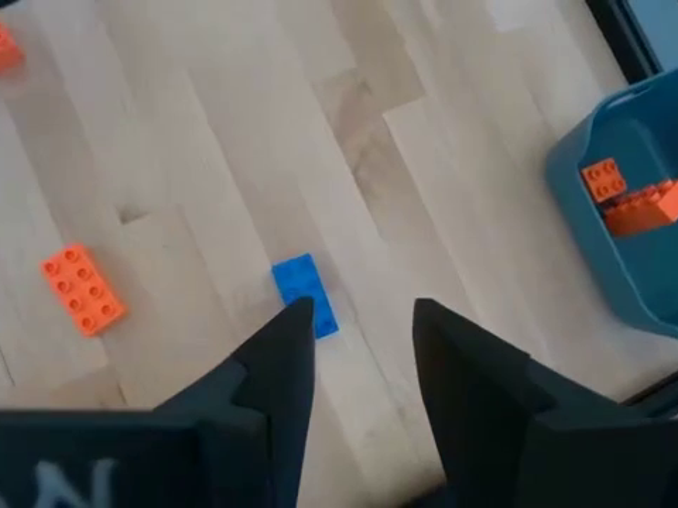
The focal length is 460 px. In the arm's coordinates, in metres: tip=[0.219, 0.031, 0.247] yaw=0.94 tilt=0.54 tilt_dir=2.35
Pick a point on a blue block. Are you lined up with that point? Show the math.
Blue block: at (297, 277)
Going straight down, the gripper lands at: (298, 335)
Gap right in the image ~ -0.002 m
Gap up in the image ~ 0.045 m
Image right, in the arm's axes = (cos(yaw), sin(yaw)) = (cos(0.94), sin(0.94)) = (0.590, 0.808)
Image up, in the arm's axes = (-sin(yaw), cos(yaw)) = (-0.808, 0.590)
Move = gap right * image right + gap up * image up = -0.002 * (0.590, 0.808) + 0.045 * (-0.808, 0.590) = (-0.038, 0.025) m
New position = tip + move = (0.219, 0.031) + (-0.038, 0.025) = (0.181, 0.056) m
Distance to move = sqrt((-0.038)**2 + 0.025**2) = 0.045 m
Lined up (within 0.02 m)? 0.045 >= 0.02, so no
